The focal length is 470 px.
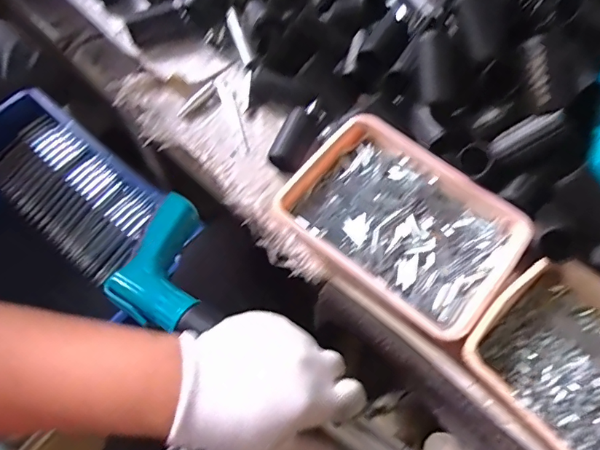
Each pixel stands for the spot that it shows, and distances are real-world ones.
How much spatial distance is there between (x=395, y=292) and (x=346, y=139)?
0.15 m

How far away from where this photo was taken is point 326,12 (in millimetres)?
509

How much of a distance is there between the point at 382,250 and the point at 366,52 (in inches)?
7.71

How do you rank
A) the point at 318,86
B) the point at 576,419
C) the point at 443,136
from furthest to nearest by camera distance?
the point at 318,86
the point at 443,136
the point at 576,419

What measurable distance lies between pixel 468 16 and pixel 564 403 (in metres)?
0.34

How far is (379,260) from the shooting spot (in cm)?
41.6

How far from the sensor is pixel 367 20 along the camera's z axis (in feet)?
1.58

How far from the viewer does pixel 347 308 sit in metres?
0.43

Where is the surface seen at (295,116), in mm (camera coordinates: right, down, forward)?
(-4, -110, 473)

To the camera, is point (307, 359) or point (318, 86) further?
point (318, 86)

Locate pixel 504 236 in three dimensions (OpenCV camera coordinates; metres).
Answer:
(0.187, 0.010, 0.420)

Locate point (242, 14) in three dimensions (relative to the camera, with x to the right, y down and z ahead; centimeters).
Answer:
(-6.4, -23.7, 52.9)

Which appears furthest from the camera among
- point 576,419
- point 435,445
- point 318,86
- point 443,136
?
point 318,86

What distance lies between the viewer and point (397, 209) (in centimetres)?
43.5

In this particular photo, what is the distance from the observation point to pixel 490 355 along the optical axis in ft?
1.28

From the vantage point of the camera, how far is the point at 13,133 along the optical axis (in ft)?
2.54

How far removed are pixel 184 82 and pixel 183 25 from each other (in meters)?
0.08

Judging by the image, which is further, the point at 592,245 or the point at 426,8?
the point at 426,8

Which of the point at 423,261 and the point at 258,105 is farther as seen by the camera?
the point at 258,105

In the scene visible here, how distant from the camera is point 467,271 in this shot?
0.42 metres

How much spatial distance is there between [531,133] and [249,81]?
297 millimetres

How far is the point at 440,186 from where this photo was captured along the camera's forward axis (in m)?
0.44

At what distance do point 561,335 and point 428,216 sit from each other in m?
0.15
